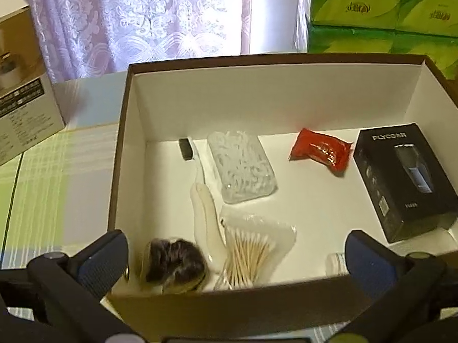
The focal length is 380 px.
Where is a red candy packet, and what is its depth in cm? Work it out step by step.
Pixel: (326, 149)
Edge pixels: (295, 143), (348, 159)
Apparent span = sqrt((348 - 295)^2 + (159 - 143)^2) = 55 px
Actual span: about 6.5 cm
Distance from the camera = focal length * actual span / apparent span = 380 * 6.5 / 55 = 44.9 cm
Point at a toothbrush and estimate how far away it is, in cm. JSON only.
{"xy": [207, 232], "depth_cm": 36.8}
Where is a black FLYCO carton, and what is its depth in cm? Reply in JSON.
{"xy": [412, 193], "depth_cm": 35.2}
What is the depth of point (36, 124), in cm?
42.9
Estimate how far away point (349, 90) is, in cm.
42.5
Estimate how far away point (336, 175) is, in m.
0.424
